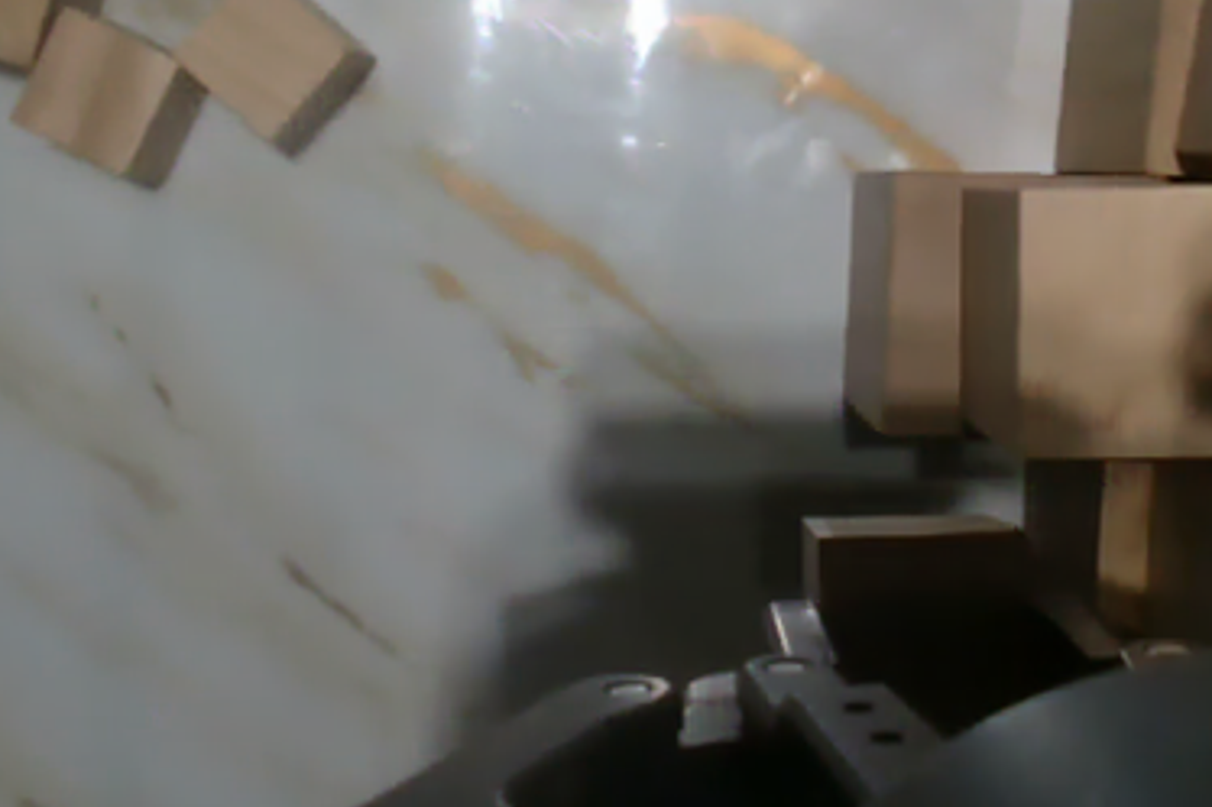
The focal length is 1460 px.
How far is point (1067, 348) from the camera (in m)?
0.27
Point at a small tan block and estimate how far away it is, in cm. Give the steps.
Pixel: (115, 98)
Opposite edges: (84, 155), (142, 39)
Span in pixels = √((142 − 84)² + (155 − 39)²) = 130 px
Physical span ≈ 3.0 cm
Distance from the camera = focal length × physical span / span in pixels = 1460 × 3.0 / 130 = 33.7 cm
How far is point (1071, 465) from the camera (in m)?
0.35
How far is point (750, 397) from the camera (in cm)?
37.8
